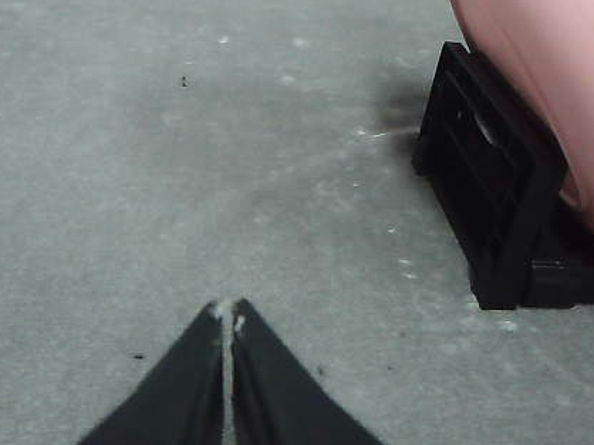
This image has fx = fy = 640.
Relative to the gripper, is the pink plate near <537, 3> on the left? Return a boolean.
false

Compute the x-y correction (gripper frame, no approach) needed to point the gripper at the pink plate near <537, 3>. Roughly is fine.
11 cm to the right; 5 cm up.

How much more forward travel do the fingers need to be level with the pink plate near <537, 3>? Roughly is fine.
Approximately 12 cm.

